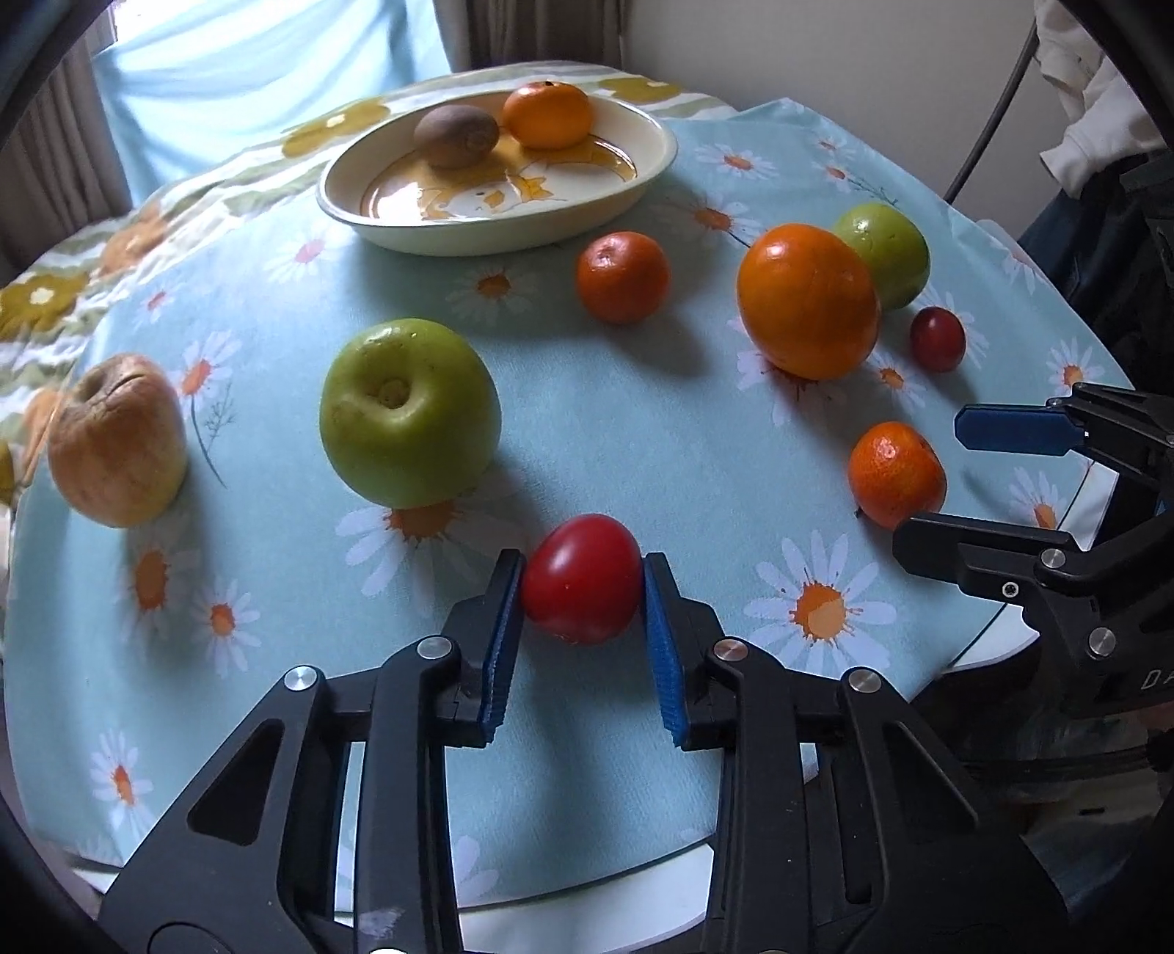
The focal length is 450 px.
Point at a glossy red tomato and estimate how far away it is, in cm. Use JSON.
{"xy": [582, 578], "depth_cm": 10.2}
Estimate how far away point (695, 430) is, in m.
0.152
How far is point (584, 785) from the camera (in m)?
0.096
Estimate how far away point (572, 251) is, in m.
0.198
